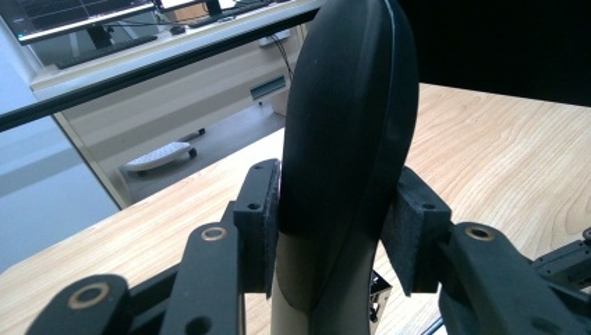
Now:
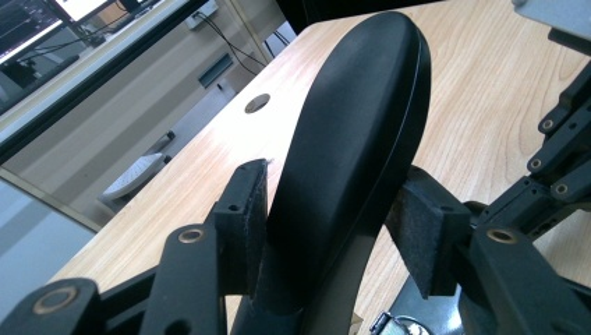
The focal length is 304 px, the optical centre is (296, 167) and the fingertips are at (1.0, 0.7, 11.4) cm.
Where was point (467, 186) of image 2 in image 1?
[516, 243]
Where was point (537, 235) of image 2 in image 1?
[581, 285]
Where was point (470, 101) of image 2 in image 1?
[526, 180]
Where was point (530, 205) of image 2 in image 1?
[582, 261]
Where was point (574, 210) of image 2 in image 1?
out of view
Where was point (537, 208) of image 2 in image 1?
[586, 264]
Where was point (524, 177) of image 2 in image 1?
[578, 242]
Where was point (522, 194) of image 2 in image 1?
[575, 252]
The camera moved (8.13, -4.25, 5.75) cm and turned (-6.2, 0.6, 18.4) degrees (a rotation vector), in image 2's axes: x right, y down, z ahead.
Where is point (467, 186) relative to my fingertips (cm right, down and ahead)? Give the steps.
Match in image 1: (516, 243)
Lens distortion: small
Without the rotation = (516, 243) rotated by (6.2, -0.6, -18.4) degrees = (517, 138)
Shift in x = 517 − 467 = 50 px
Pixels from centre = 517 − 296 = 221 px
Depth = (focal length × move right − pixels from centre × move ahead) ÷ shift = (304 × 8.13 − 221 × 5.75) ÷ 50 = (2471.52 − 1270.75) ÷ 50 = 1200.77 ÷ 50 = 24.0 cm
Right of the camera ≈ 13.7 cm
Down from the camera ≈ 1.5 cm
Offset = (right, down, depth) − fingertips = (13.7, 1.5, 24.0) − (1.0, 0.7, 11.4) = (12.7, 0.8, 12.6) cm
Between the fingers? no
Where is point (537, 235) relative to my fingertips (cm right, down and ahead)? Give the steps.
Match in image 1: (581, 285)
Lens distortion: small
Without the rotation = (581, 285) rotated by (6.2, -0.6, -18.4) degrees = (587, 157)
Shift in y = 157 − 235 = -78 px
Pixels from centre = 157 − 167 = -10 px
Depth = (focal length × move down − pixels from centre × move ahead) ÷ shift = (304 × (-4.25) − (-10) × 5.75) ÷ (-78) = (-1292 − (-57.5)) ÷ (-78) = -1234.5 ÷ (-78) = 15.8 cm
Right of the camera ≈ 12.7 cm
Down from the camera ≈ 3.6 cm
Offset = (right, down, depth) − fingertips = (12.7, 3.6, 15.8) − (1.0, 0.7, 11.4) = (11.7, 2.9, 4.4) cm
Between the fingers? no
